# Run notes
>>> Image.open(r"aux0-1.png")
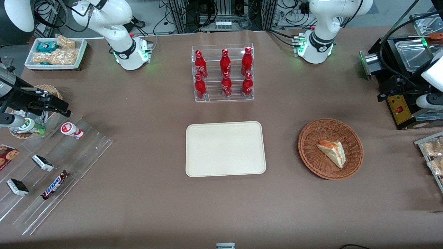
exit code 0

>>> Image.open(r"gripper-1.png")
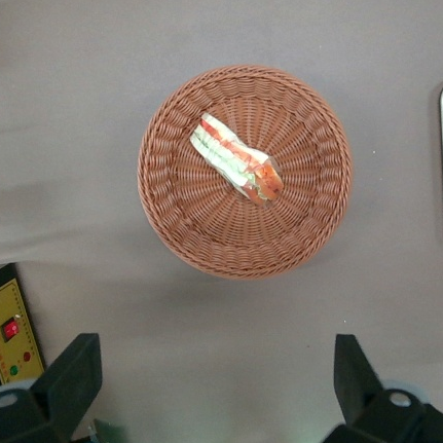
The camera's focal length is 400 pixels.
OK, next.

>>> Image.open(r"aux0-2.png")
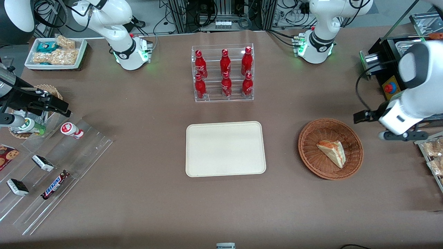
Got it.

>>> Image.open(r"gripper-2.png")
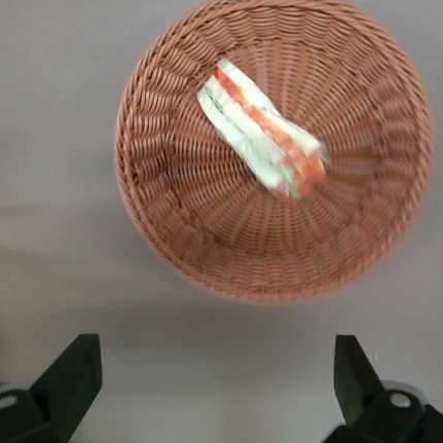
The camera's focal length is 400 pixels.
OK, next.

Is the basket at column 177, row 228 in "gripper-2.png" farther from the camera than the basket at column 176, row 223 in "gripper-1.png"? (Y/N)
N
